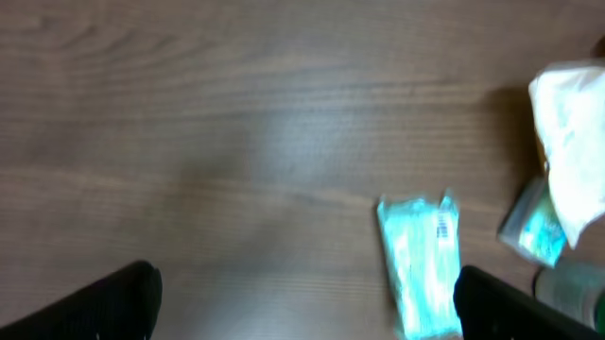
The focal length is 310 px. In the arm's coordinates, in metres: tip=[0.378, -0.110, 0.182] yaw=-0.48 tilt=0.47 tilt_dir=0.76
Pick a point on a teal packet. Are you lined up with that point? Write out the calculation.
Teal packet: pixel (419, 222)
Where the gripper would land: (267, 205)
Error right in the image ≈ 0.136 m
Error up in the image ≈ -0.014 m
Image right, in the arm's axes = (cos(yaw), sin(yaw)) = (cos(-0.48), sin(-0.48)) = (0.887, -0.462)
Image up, in the arm's axes = (-sin(yaw), cos(yaw)) = (0.462, 0.887)
Move = error right × image right + error up × image up = 0.136 × (0.887, -0.462) + (-0.014) × (0.462, 0.887) = (0.114, -0.075) m
Goal = tip + move = (0.378, -0.110) + (0.114, -0.075) = (0.492, -0.185) m
Distance to move = √(0.114² + (-0.075)²) = 0.136 m
Lined up (within 0.02 m)? 0.136 ≥ 0.02, so no
